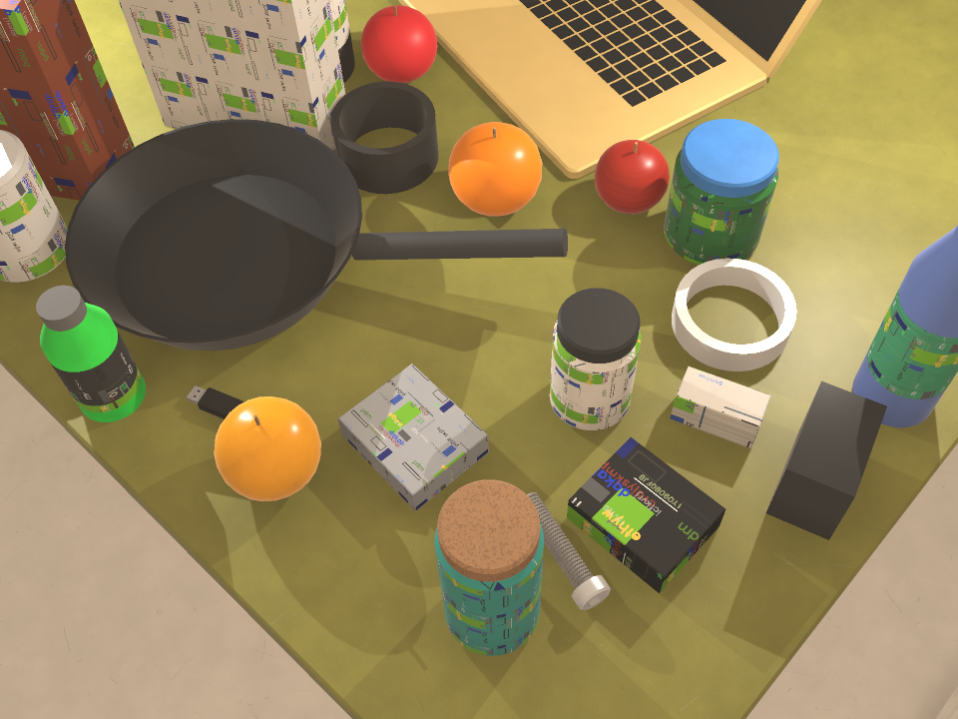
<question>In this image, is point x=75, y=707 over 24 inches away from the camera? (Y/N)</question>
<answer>Y</answer>
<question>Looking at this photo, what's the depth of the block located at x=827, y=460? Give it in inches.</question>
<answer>27.0 inches</answer>
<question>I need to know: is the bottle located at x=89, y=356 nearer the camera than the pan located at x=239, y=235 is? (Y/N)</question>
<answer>Y</answer>
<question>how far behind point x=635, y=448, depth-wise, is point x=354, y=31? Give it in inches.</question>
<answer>12.2 inches</answer>
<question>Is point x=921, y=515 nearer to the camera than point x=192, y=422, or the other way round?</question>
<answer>Point x=192, y=422</answer>
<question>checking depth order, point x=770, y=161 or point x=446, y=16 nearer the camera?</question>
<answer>Point x=770, y=161</answer>
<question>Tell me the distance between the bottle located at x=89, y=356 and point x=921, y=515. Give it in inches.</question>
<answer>46.8 inches</answer>
